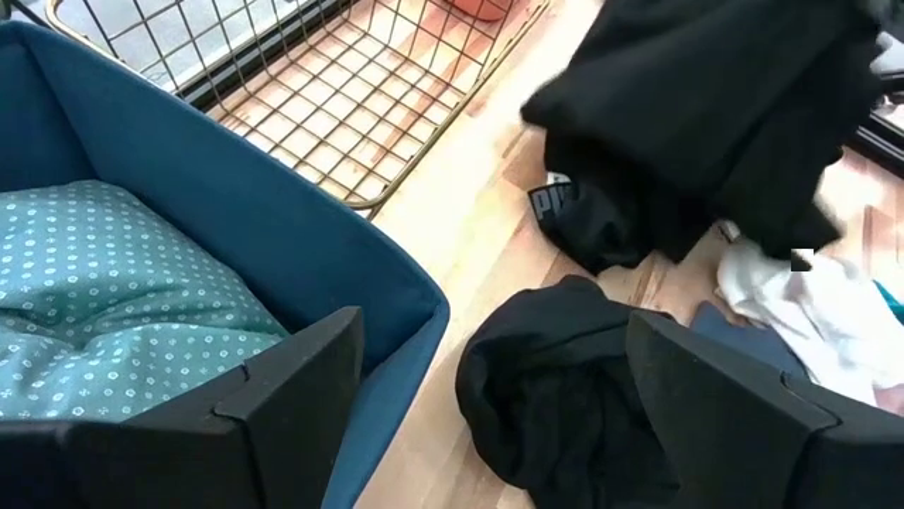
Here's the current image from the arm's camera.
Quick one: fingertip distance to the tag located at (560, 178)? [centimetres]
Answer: 36.3 centimetres away.
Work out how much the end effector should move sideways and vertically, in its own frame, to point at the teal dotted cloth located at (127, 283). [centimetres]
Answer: Shift 18.0 centimetres left and 3.7 centimetres down.
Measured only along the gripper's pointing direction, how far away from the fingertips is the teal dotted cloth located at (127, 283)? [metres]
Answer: 0.118 metres or so.
